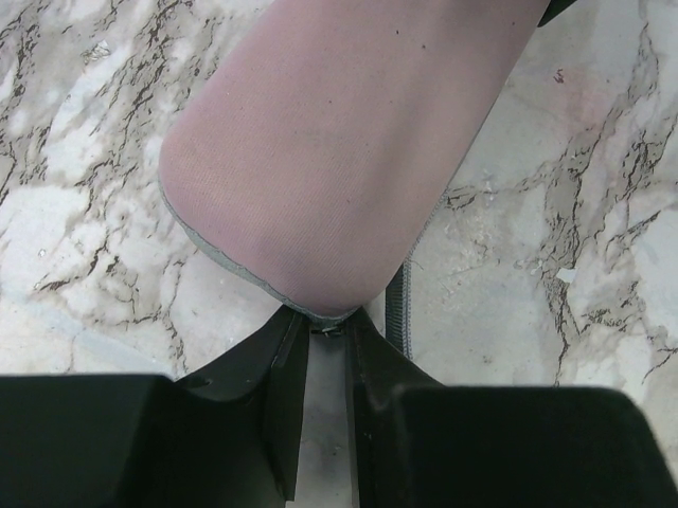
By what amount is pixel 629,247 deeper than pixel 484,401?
Around 5.1 inches deeper.
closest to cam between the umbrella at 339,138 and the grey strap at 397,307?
The nearer one is the umbrella.
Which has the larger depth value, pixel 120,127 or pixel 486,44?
I think pixel 120,127.
